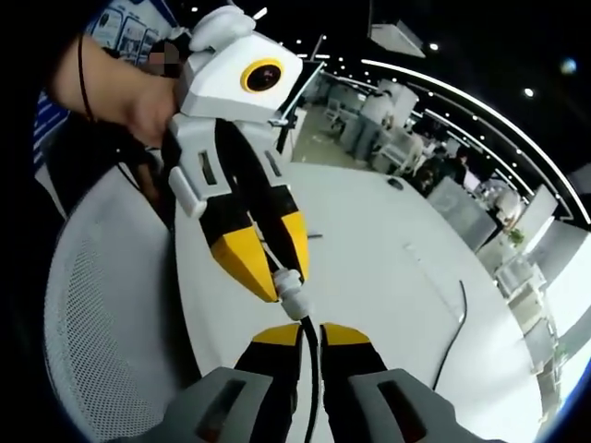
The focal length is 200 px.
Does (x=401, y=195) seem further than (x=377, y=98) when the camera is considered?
No

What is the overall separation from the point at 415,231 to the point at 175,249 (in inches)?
28.77

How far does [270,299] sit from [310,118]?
5.094 meters

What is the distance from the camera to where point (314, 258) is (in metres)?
0.389

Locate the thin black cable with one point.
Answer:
(315,368)

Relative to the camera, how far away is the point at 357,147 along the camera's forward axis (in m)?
3.338

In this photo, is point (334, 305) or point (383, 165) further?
point (383, 165)

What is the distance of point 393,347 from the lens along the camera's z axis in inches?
11.26

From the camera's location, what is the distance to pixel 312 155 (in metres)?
2.896

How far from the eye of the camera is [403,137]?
2499 mm

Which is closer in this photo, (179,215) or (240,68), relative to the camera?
(240,68)

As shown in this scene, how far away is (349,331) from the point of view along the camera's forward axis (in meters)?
0.088

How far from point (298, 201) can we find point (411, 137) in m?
2.819

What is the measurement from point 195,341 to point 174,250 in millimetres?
184

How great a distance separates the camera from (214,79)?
7.6 centimetres

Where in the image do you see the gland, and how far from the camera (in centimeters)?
[291, 290], 10.6 centimeters

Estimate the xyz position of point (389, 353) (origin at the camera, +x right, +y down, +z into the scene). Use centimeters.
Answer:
(15.3, 22.2, 27.6)

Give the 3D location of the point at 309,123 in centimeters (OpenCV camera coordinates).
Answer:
(13.4, -257.1, 421.1)

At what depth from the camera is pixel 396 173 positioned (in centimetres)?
271.9
